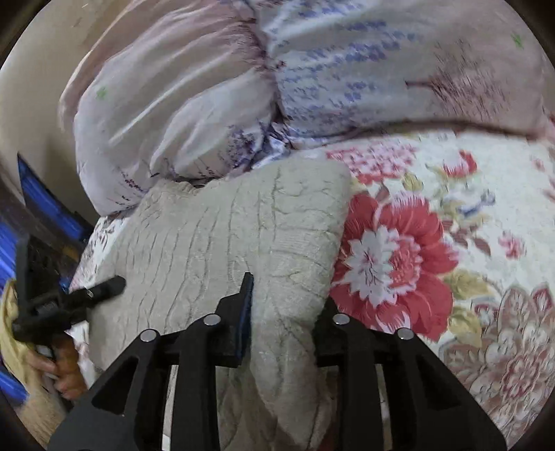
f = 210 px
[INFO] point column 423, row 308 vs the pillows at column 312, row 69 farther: the pillows at column 312, row 69
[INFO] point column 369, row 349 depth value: 62 millimetres
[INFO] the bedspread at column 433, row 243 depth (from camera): 124 millimetres
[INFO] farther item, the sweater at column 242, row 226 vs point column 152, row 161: point column 152, row 161
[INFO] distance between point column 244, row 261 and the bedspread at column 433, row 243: 133 millimetres
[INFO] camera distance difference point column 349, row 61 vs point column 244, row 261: 20 millimetres
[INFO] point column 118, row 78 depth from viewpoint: 176 millimetres
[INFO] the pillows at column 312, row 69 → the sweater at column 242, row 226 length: 172 millimetres
